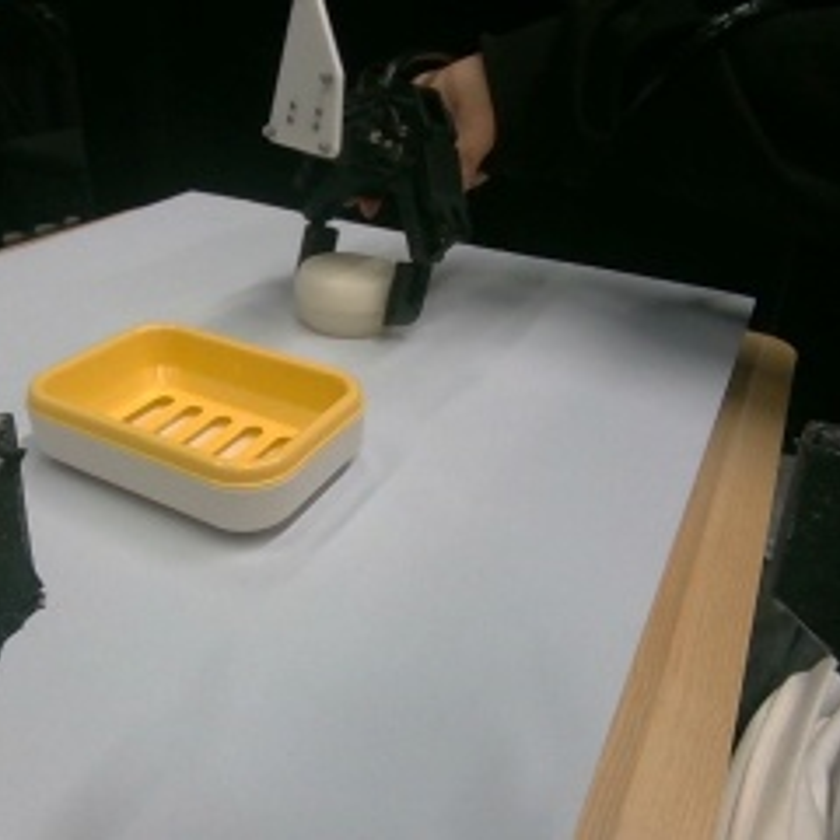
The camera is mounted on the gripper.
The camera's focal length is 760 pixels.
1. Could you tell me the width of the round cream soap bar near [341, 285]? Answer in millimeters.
57 mm
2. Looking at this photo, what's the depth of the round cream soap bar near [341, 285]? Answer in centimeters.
44.7 cm
